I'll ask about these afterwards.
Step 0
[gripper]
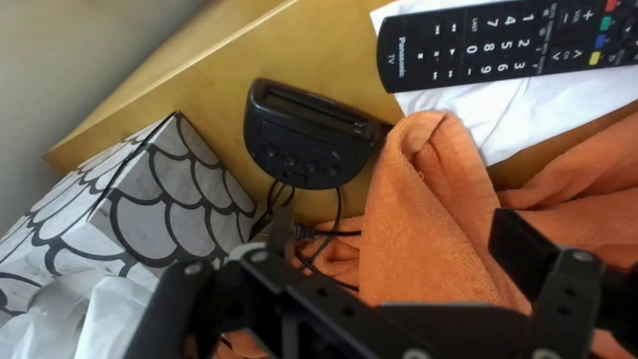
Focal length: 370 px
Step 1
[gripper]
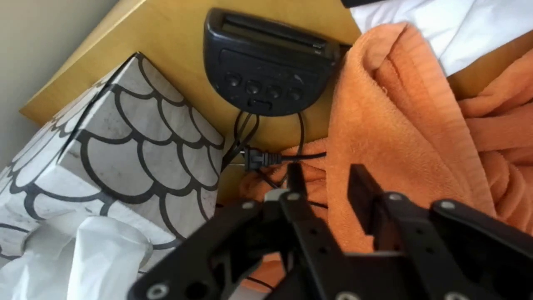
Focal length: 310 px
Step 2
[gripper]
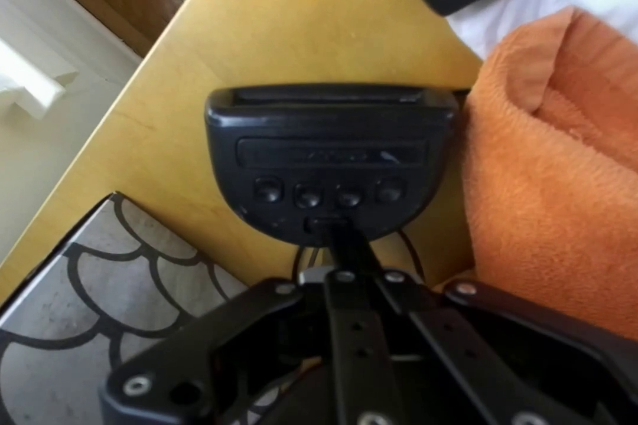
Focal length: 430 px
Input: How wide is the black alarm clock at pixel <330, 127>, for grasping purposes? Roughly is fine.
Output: Probably around 53 mm.
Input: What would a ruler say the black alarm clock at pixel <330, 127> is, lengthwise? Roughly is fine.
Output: Probably 85 mm.
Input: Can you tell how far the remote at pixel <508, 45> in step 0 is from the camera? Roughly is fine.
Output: About 232 mm.
